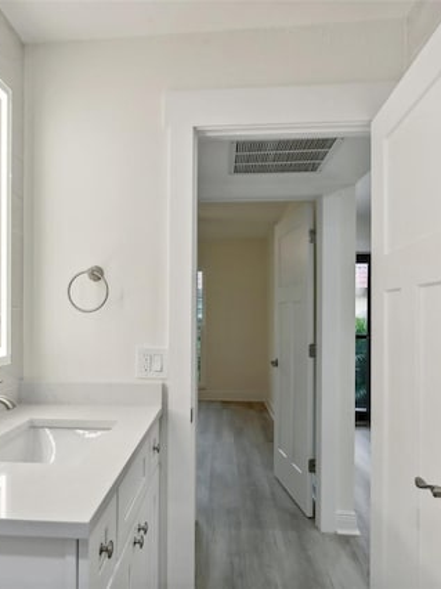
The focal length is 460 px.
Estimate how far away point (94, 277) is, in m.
1.784
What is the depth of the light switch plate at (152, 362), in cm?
176.2
